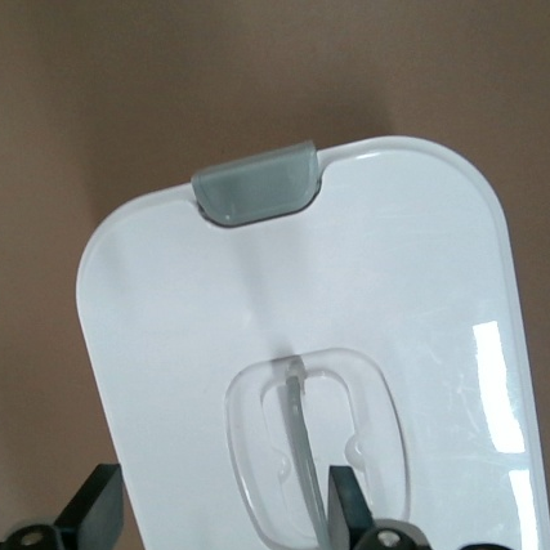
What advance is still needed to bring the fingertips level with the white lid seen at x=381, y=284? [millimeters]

98

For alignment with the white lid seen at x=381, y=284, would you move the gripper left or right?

right

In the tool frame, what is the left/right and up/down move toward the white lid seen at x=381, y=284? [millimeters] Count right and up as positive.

(75, 70)

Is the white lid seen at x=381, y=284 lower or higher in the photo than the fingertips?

higher

